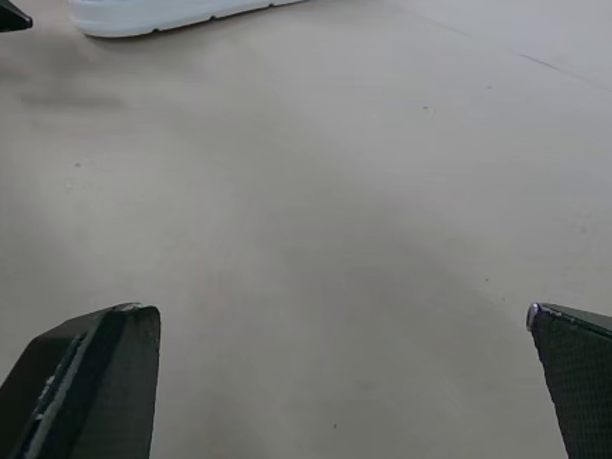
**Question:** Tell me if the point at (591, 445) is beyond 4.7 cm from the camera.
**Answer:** yes

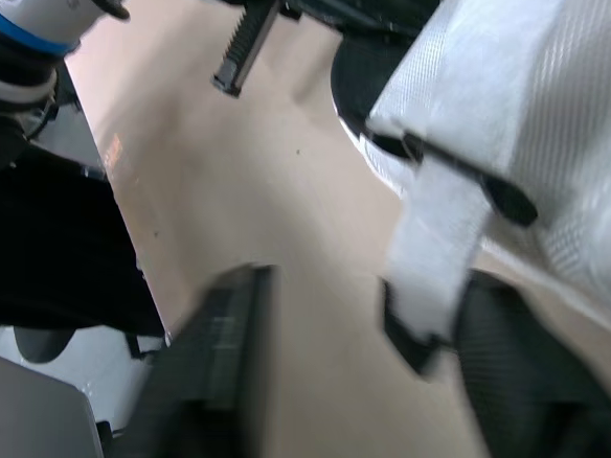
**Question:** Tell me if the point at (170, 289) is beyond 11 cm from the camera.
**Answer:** yes

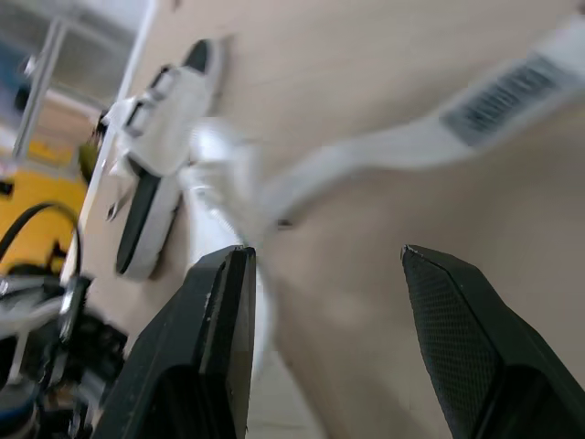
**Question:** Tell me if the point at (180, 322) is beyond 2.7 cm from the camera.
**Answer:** yes

